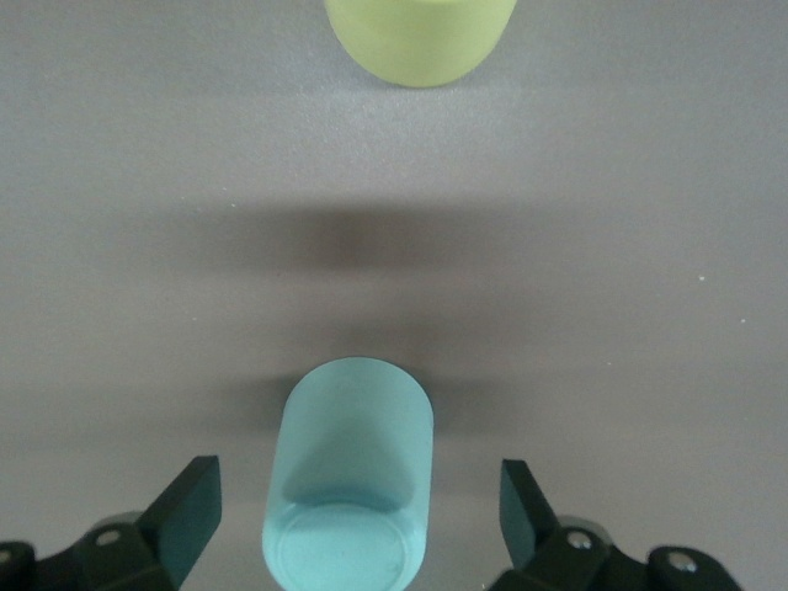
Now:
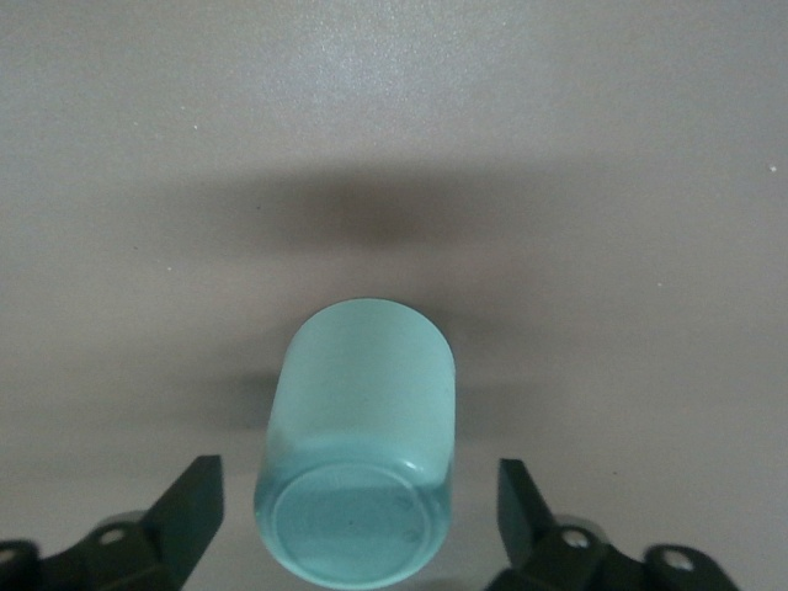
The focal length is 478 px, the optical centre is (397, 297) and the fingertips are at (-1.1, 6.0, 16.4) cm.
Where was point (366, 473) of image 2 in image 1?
[356, 512]
